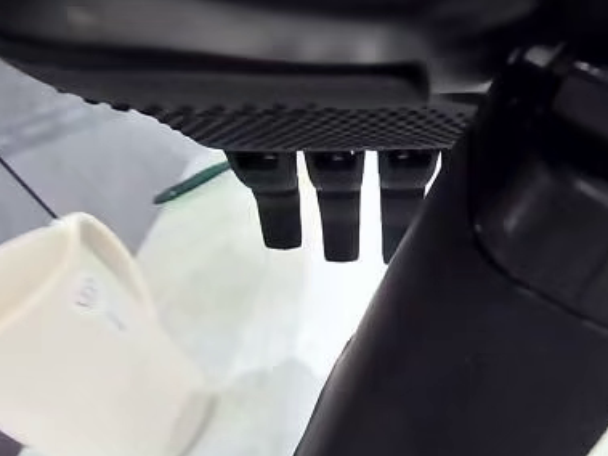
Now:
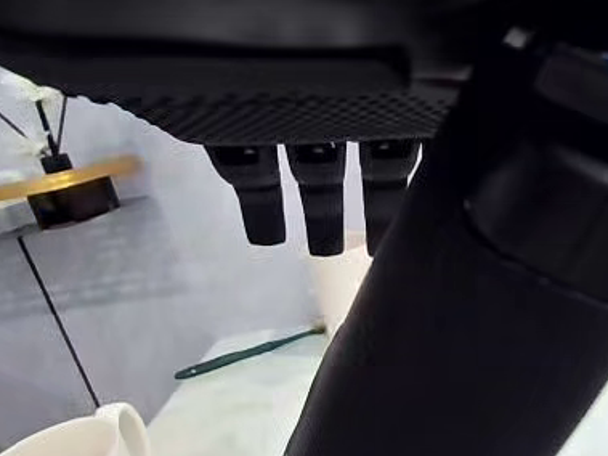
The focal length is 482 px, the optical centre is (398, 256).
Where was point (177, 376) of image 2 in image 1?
[156, 201]
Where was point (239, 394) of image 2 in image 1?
[230, 209]
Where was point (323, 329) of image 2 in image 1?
hidden
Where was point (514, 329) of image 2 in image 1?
on the gripper
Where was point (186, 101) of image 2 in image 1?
on the gripper
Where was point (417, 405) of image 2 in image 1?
on the gripper
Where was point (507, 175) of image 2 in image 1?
on the gripper
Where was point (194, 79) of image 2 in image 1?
on the gripper
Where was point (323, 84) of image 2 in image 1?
on the gripper
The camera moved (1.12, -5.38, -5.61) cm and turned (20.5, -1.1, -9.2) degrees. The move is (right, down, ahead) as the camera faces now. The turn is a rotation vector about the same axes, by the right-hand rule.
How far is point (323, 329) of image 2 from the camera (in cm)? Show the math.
In image 1: hidden, so can't triangulate
Depth ≈ 61.9 cm
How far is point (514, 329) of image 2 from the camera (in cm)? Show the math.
In image 1: it moves with the camera, so can't triangulate
Depth ≈ 6.1 cm
